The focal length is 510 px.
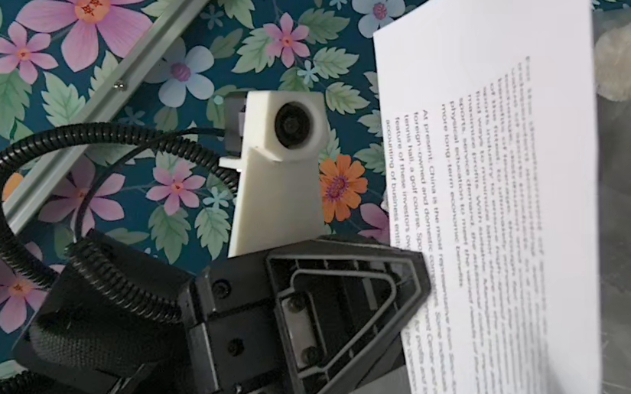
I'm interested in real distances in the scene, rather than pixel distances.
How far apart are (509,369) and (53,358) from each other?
229 millimetres

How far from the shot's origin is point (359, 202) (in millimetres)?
860

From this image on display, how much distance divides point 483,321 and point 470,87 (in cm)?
6.8

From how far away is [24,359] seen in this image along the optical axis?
297mm

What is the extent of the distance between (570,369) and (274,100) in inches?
7.46

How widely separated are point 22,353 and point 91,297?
0.143ft

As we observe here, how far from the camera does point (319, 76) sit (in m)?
0.81

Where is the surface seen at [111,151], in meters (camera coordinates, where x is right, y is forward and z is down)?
(-0.248, 0.759, -0.058)

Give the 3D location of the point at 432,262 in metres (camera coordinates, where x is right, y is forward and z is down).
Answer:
(0.043, 0.181, 0.022)

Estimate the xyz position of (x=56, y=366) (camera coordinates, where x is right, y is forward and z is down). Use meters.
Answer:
(-0.117, 0.295, 0.075)

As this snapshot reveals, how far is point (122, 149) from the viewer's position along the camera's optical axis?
762mm

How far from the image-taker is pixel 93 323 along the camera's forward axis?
284 mm

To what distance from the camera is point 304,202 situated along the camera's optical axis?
0.26m

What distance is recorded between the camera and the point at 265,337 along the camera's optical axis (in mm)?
234

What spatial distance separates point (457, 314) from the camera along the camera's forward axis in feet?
0.55

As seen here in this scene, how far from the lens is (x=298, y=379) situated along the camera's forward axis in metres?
0.22

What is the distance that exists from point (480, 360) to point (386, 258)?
0.176 ft

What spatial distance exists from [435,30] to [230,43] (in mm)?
635
